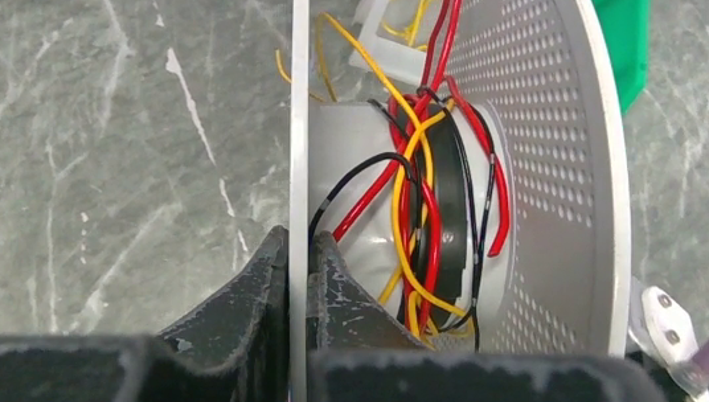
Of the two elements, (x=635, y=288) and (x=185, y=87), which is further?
(x=185, y=87)

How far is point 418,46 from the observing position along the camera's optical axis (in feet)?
1.636

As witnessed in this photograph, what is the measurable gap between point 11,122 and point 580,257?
409mm

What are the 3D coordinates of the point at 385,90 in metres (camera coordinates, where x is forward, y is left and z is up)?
(0.494, -0.027, 0.096)

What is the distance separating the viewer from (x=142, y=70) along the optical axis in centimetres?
43.3

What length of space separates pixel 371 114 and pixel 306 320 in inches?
3.51

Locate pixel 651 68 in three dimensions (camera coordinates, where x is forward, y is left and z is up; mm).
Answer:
(596, -307, 138)

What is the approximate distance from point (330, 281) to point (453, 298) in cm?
7.2

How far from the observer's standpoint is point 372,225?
16.4 cm

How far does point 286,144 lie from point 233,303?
14.67 inches

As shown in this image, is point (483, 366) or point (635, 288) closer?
point (483, 366)

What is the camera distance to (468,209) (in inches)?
6.39

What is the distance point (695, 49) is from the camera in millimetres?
621

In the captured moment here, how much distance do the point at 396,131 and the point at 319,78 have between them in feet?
1.067

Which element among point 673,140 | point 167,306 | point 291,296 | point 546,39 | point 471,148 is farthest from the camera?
point 673,140

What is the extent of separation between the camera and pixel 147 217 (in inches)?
16.39

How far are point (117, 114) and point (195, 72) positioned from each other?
0.069 metres

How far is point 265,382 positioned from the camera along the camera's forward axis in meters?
0.070

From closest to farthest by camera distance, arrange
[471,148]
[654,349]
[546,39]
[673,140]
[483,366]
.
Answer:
[483,366] < [546,39] < [471,148] < [654,349] < [673,140]

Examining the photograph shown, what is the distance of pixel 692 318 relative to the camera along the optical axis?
0.553 metres

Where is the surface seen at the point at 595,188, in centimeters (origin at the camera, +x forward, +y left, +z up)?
(12.0, -5.0, 0.3)

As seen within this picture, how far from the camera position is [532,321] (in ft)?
0.485

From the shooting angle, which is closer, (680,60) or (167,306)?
(167,306)
